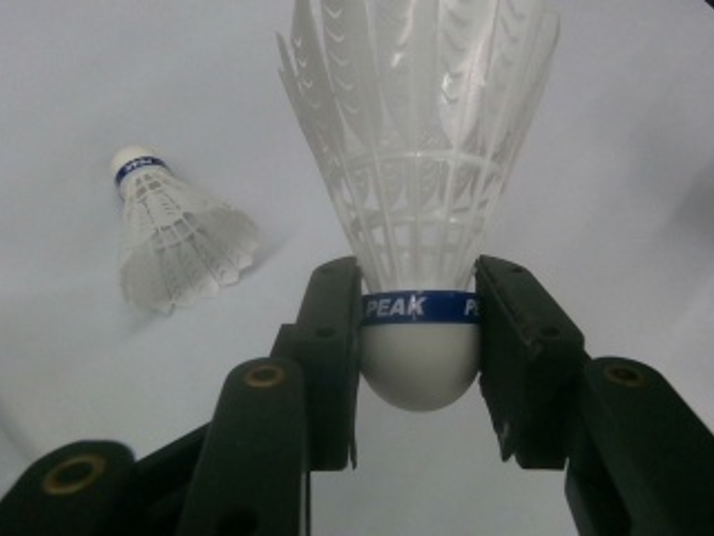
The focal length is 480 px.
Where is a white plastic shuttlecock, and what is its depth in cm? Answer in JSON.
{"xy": [184, 219], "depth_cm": 19.6}
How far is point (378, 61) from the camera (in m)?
0.069
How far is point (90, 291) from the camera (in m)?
0.227
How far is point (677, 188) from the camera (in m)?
0.341
